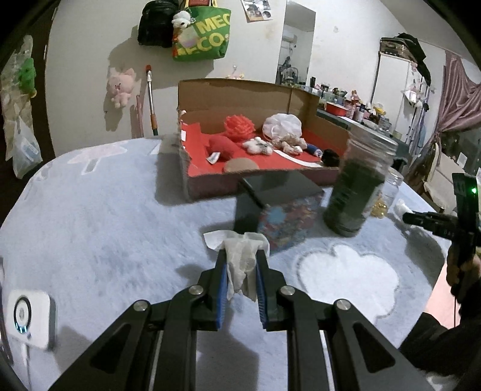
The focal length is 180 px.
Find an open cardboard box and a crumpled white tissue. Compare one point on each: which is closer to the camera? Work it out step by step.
Open cardboard box: at (231, 90), depth ≈ 36.3 cm
Crumpled white tissue: at (240, 258), depth ≈ 11.4 cm
Comparison: 11.4 < 36.3
Closer: crumpled white tissue
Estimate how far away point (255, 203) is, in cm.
13.1
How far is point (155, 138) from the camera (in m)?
0.38
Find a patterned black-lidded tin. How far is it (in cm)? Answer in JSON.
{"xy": [278, 210], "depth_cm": 13.3}
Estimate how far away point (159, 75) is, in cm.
86.2
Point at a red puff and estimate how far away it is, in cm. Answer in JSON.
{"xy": [238, 126], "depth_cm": 34.4}
